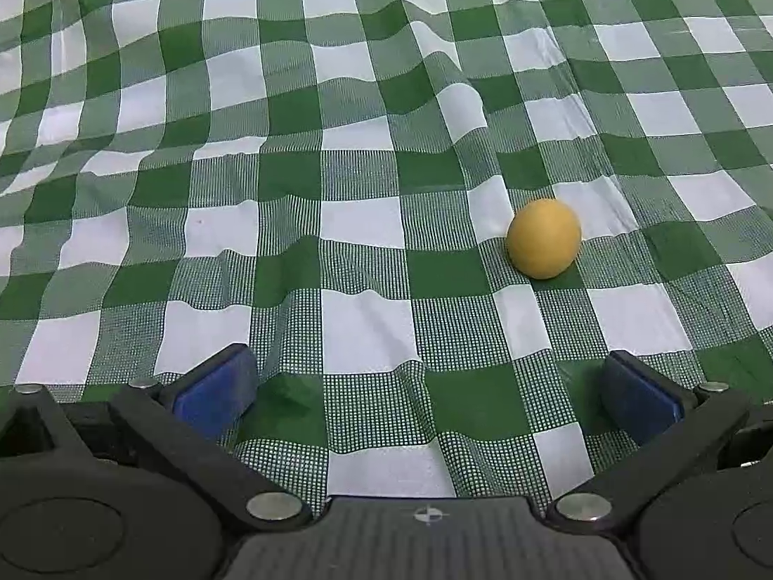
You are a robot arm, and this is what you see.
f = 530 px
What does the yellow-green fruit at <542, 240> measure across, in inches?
0.9 inches
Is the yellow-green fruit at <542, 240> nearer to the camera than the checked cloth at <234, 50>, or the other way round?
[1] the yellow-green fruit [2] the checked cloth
1
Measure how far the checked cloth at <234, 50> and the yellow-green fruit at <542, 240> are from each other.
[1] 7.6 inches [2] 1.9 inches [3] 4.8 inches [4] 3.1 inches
1
